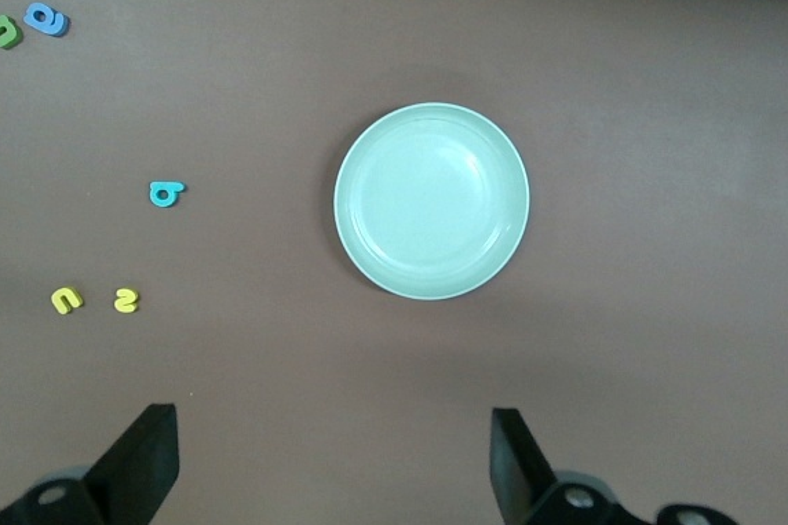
> Could you tell me how far to the left or right the round pale mint-green plate at x=433, y=188 is from the fingers (cm)? Return JSON. Positive means right.
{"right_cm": 7.6}
> How far forward, along the gripper's axis, is the round pale mint-green plate at x=433, y=188 from the tips of the jaws (cm)? Return JSON.
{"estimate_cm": 39.6}
